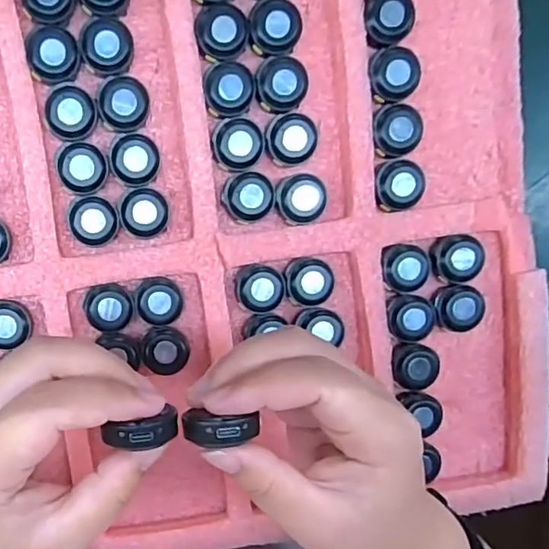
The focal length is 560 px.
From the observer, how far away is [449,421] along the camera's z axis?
391mm

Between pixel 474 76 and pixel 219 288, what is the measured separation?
0.652ft

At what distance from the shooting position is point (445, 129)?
382 mm

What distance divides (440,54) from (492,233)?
11.2 cm

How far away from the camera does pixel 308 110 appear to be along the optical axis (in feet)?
1.189

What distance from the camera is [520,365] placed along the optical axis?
389 millimetres

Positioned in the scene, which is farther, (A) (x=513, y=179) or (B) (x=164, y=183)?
(A) (x=513, y=179)

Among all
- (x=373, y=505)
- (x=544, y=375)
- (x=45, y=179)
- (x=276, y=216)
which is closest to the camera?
(x=373, y=505)

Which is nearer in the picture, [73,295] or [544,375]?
[73,295]

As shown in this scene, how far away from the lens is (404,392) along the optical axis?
1.237 feet

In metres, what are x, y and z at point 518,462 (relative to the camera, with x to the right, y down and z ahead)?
(0.153, 0.126, 0.391)

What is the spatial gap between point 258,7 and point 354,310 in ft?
0.607

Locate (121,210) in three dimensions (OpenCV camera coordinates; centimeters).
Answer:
(-9.0, -3.6, 32.0)

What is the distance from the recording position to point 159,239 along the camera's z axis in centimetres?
33.6

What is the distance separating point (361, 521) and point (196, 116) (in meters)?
0.230

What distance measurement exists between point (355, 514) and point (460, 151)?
0.814 feet

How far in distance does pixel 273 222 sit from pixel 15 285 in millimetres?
160

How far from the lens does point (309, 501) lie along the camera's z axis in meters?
0.212

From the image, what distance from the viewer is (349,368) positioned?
219 mm

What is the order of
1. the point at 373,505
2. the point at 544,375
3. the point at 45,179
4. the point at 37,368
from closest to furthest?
the point at 37,368 < the point at 373,505 < the point at 45,179 < the point at 544,375

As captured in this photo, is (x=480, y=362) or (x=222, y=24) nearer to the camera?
(x=222, y=24)

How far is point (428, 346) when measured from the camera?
386 mm

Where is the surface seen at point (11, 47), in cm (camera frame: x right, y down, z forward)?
(-14.6, -12.4, 30.2)
